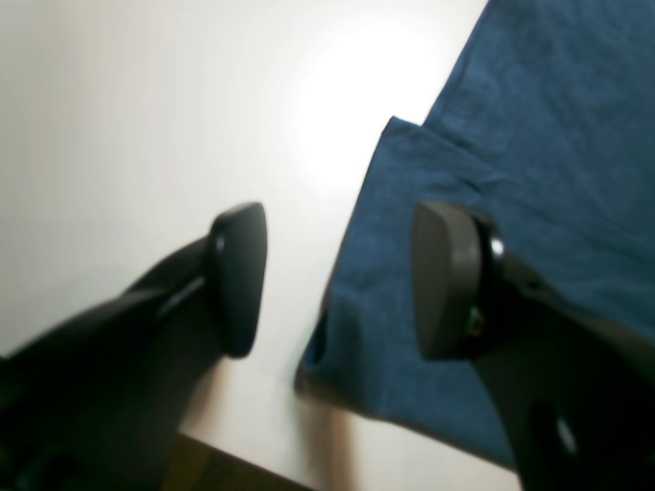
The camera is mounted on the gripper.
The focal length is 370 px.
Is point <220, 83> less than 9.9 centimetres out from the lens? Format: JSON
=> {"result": false}
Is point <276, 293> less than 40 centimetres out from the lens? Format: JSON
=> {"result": true}
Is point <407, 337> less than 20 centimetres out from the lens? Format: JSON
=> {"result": true}
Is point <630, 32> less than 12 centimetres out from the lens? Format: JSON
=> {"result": false}
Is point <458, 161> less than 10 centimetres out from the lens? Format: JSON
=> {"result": false}
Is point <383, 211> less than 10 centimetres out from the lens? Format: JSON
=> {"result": false}
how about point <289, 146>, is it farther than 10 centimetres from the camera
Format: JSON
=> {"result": true}
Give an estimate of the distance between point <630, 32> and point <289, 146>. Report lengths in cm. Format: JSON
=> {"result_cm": 22.0}
